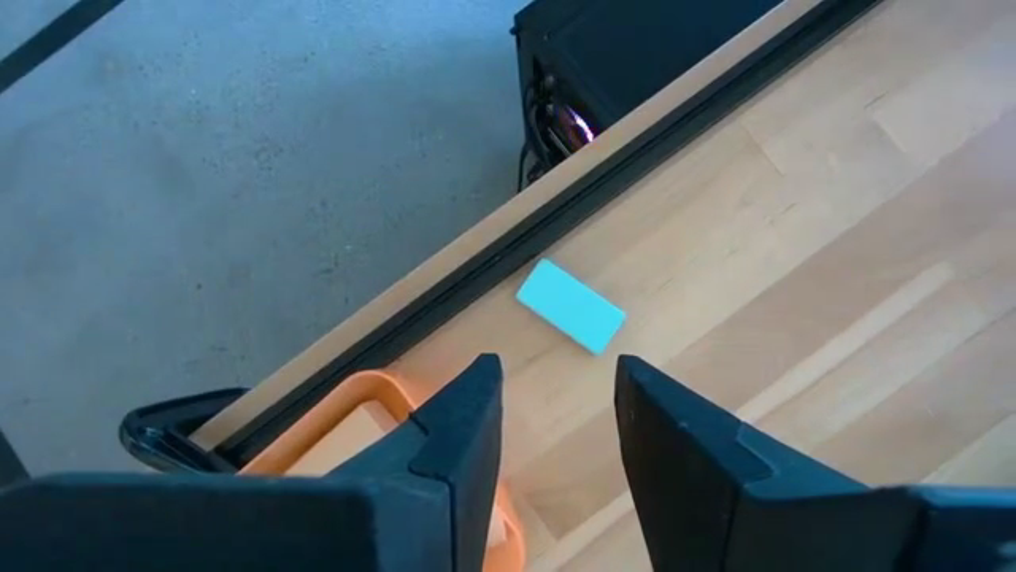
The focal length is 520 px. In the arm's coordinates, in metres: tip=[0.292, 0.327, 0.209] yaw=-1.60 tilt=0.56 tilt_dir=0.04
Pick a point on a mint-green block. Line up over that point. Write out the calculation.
Mint-green block: at (570, 307)
Spot straight below the gripper: (544, 393)
Offset right in the picture ≈ 0.016 m
Offset up in the picture ≈ 0.050 m
Picture right, in the arm's axes = (cos(yaw), sin(yaw)) = (cos(-1.60), sin(-1.60)) = (-0.029, -1.000)
Picture up, in the arm's axes = (-sin(yaw), cos(yaw)) = (1.000, -0.029)
Move = offset right × picture right + offset up × picture up = 0.016 × (-0.029, -1.000) + 0.050 × (1.000, -0.029) = (0.050, -0.017) m
Goal = tip + move = (0.292, 0.327) + (0.050, -0.017) = (0.342, 0.310) m
Distance to move = √(0.050² + (-0.017)²) = 0.053 m
Lined up before the move (within 0.02 m)? 0.053 ≥ 0.02, so no
